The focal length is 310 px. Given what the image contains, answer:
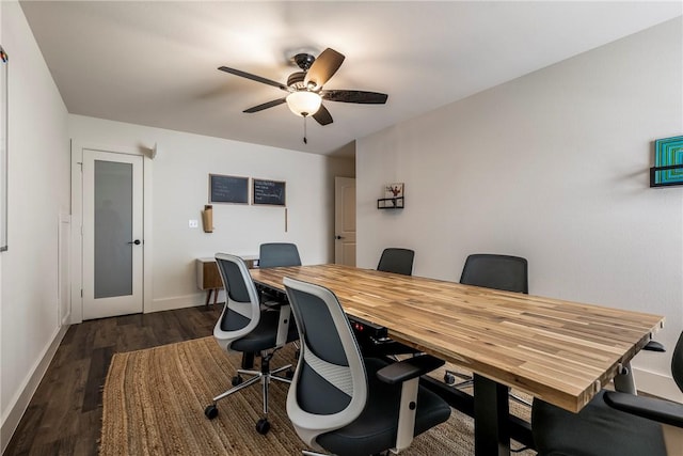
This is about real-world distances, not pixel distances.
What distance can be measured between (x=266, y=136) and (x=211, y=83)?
61.6 inches

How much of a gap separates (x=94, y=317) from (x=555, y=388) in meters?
4.62

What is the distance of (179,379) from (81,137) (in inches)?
124

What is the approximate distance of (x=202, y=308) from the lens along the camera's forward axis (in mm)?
4207

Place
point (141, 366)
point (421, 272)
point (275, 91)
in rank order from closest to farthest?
1. point (141, 366)
2. point (275, 91)
3. point (421, 272)

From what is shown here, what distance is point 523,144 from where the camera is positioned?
2.71 m

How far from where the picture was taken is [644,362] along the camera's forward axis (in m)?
2.10

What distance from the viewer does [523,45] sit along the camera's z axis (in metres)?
2.21

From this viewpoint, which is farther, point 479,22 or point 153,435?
point 479,22

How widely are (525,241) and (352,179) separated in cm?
345

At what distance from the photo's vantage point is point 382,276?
242 centimetres

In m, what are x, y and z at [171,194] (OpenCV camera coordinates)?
(-2.28, -0.44, 4.11)

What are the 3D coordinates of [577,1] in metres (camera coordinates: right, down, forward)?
(1.38, -1.32, 1.79)

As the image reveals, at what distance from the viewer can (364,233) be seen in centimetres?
443

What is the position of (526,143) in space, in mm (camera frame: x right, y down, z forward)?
(1625, -740, 2693)

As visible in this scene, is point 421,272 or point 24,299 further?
point 421,272

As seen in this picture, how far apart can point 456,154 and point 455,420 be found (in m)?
2.46

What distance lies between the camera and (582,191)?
2.35 meters

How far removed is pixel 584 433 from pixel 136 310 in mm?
4509

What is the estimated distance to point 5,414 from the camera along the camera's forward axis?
161cm

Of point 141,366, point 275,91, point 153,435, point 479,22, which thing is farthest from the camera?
point 275,91

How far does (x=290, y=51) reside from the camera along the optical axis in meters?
2.26

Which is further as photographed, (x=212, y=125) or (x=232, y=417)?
(x=212, y=125)
